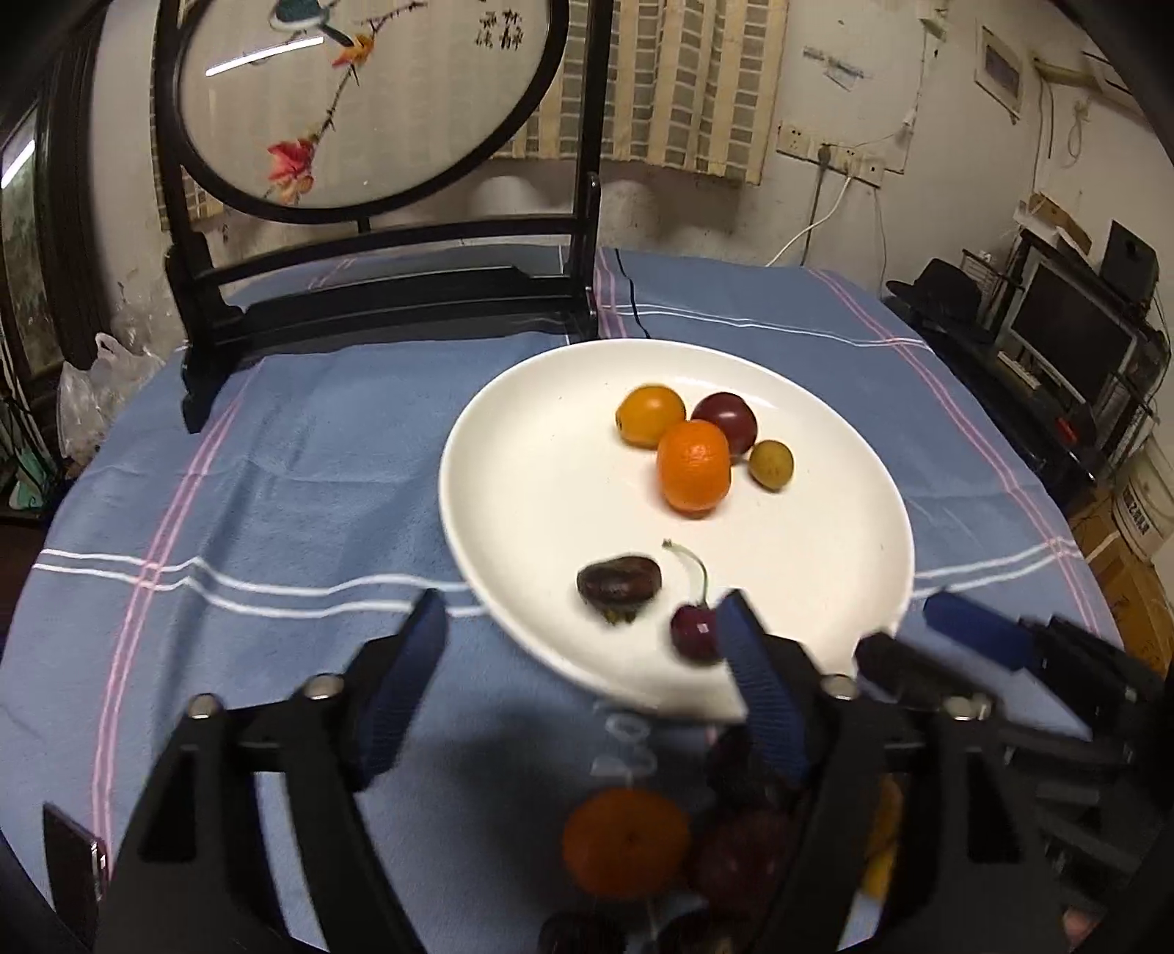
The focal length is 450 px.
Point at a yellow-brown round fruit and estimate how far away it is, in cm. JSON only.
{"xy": [650, 409], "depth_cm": 24.6}
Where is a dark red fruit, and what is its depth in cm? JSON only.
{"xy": [723, 409], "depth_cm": 24.6}
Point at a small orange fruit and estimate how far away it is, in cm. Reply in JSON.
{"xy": [695, 448], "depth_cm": 21.2}
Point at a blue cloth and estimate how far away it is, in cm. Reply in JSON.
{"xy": [287, 528], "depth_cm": 21.3}
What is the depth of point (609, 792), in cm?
12.6
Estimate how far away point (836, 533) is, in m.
0.231
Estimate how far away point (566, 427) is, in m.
0.272
